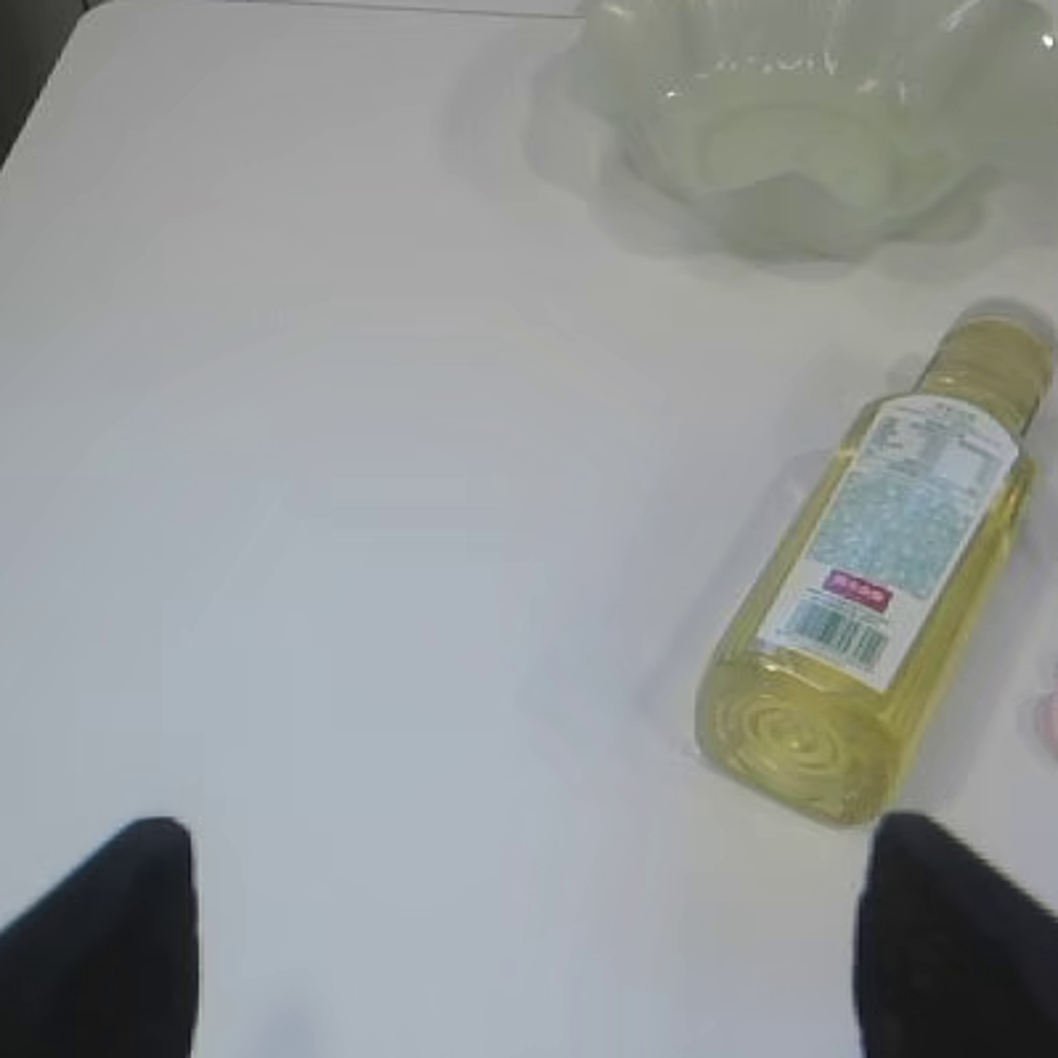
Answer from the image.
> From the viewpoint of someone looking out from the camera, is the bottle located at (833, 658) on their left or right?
right
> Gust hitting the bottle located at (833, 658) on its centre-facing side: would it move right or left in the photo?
right
